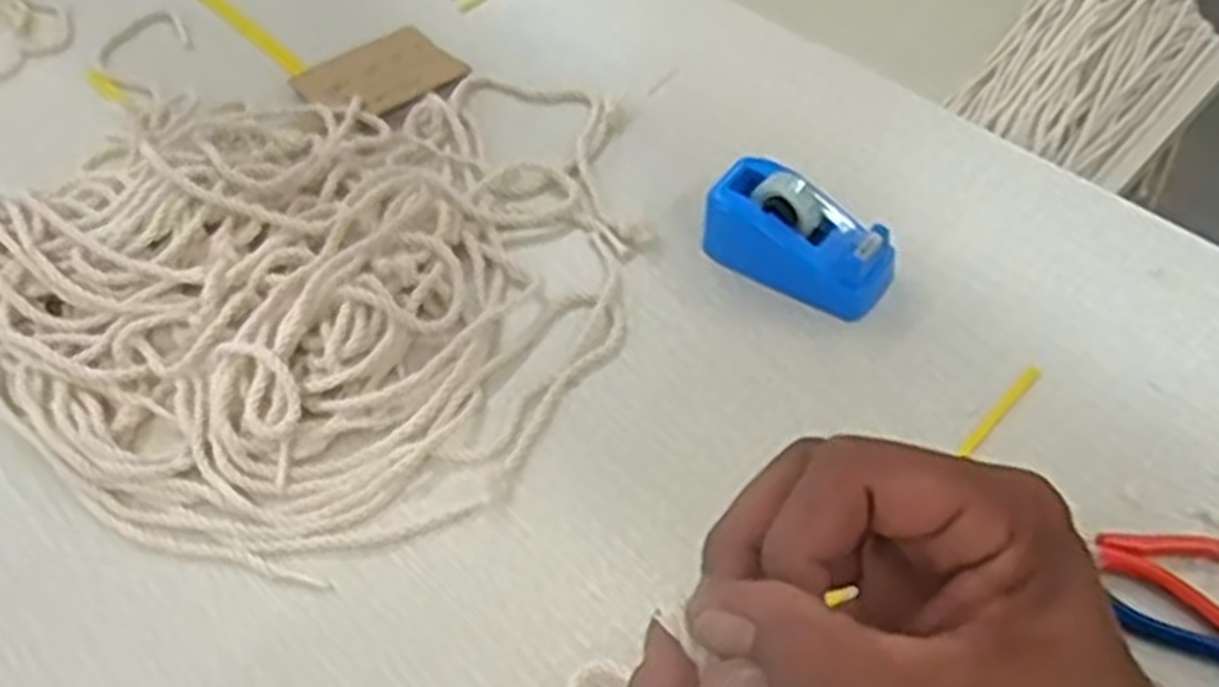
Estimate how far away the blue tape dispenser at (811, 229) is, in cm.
67.5
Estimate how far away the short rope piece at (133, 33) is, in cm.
88.6
